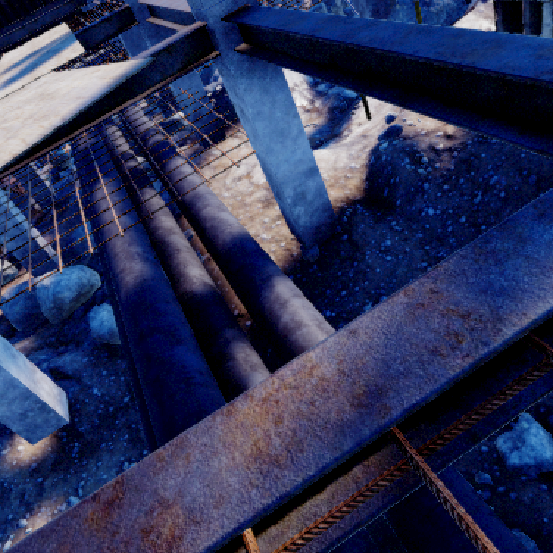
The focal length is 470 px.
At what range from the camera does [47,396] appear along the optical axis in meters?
6.81

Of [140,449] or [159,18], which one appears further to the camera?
[159,18]

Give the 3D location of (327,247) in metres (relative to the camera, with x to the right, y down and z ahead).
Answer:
(0.76, -0.46, 7.29)

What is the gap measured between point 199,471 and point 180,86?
10035 mm

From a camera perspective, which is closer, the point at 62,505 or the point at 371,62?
the point at 371,62

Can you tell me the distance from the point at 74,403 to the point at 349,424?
792cm

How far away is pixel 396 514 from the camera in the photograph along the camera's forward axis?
3.71 meters

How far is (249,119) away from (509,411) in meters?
5.16

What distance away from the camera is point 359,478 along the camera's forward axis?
59.0 inches

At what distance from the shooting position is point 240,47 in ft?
17.0

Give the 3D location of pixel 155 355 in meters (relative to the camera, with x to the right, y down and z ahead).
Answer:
(-1.20, 0.76, 4.61)

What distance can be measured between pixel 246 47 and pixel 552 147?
3.84m

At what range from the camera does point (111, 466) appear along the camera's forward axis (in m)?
7.00

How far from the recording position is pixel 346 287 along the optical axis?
680 centimetres

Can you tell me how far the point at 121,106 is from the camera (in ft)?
17.2

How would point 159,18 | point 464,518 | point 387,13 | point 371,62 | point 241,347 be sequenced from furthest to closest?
point 387,13 > point 159,18 > point 241,347 > point 371,62 > point 464,518

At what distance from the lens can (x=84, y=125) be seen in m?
5.22

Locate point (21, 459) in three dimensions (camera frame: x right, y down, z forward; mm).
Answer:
(-3982, 2825, 7322)

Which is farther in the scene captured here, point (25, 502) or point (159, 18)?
point (159, 18)

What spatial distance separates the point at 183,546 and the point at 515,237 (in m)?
1.25

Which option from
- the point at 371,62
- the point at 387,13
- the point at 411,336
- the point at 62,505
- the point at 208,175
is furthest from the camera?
the point at 387,13

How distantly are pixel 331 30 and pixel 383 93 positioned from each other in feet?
2.26

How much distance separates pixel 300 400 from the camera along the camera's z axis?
4.36ft
